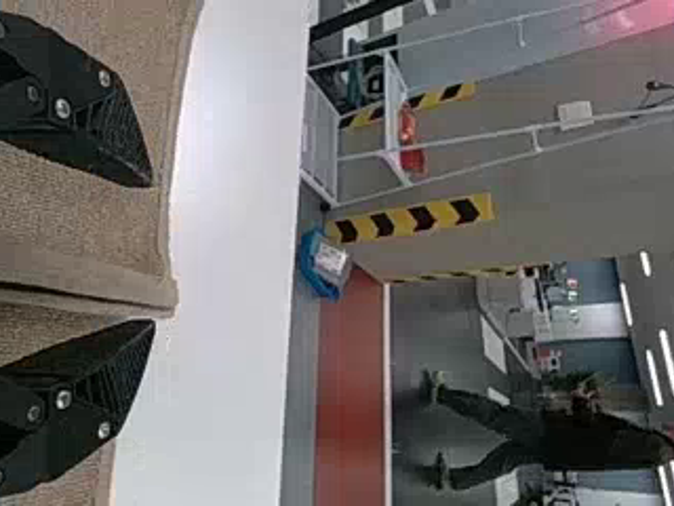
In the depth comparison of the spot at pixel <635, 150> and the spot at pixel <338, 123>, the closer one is the spot at pixel <635, 150>.
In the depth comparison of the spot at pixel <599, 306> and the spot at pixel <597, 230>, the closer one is the spot at pixel <597, 230>.
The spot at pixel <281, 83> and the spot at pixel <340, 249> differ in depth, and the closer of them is the spot at pixel <281, 83>.
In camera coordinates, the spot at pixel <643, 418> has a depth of 12.03 m.
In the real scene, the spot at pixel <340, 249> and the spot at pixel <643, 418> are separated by 13.35 m, point to point.
